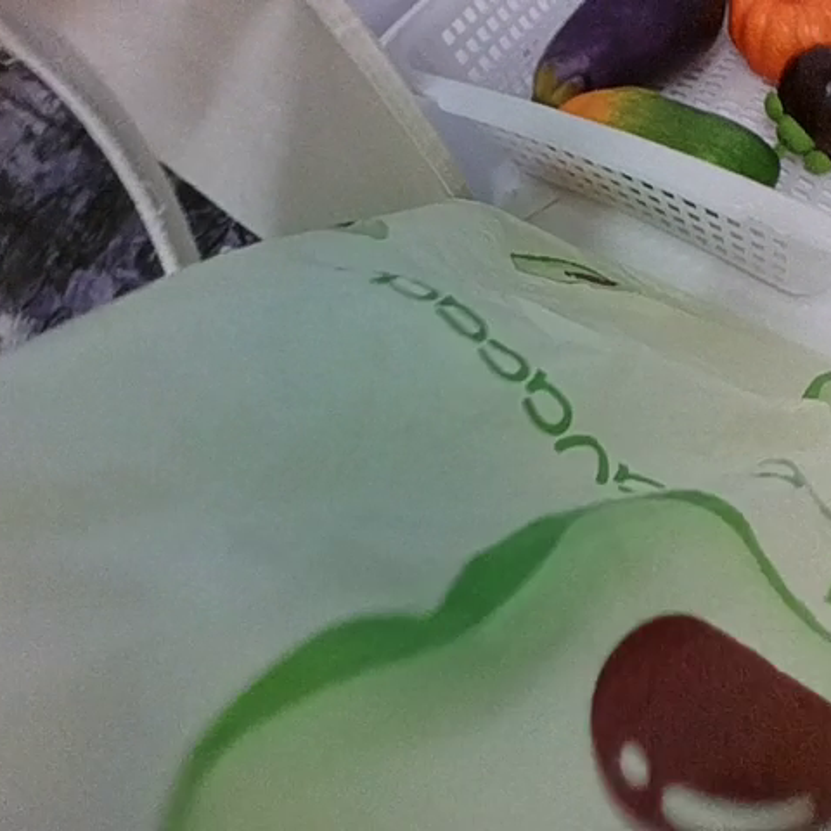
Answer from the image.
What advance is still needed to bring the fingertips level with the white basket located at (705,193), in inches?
5.1 in more.
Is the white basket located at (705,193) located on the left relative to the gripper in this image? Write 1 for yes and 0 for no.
0
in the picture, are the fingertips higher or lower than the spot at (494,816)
The fingertips are higher in the picture.
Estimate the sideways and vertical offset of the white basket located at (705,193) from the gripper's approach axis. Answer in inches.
Shift 3.7 in right and 3.0 in up.
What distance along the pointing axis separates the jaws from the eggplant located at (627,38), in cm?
The eggplant located at (627,38): 27.1 cm.
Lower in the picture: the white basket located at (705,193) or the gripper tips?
The gripper tips are lower in the picture.
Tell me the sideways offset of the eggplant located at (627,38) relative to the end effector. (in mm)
About 110 mm right.
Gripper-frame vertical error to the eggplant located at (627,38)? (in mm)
The gripper should go 154 mm up.
